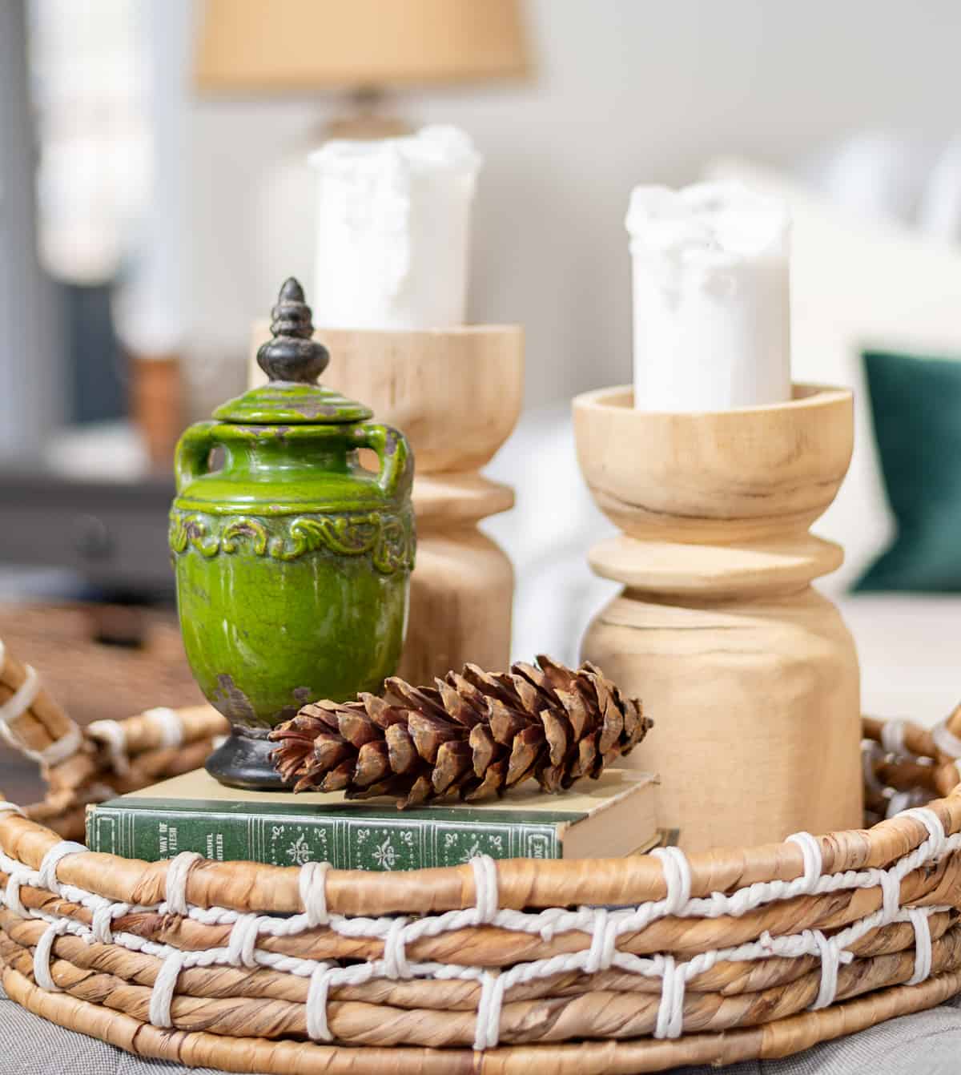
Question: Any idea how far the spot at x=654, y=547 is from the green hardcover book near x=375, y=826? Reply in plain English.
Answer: The segment joining the spot at x=654, y=547 and the green hardcover book near x=375, y=826 has a length of 20.4 centimetres.

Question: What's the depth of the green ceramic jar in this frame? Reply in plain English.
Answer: The distance from the camera to the green ceramic jar is 98.6 centimetres.

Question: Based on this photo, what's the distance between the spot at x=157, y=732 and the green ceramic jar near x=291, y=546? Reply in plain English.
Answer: The actual distance between the spot at x=157, y=732 and the green ceramic jar near x=291, y=546 is close to 22.9 centimetres.

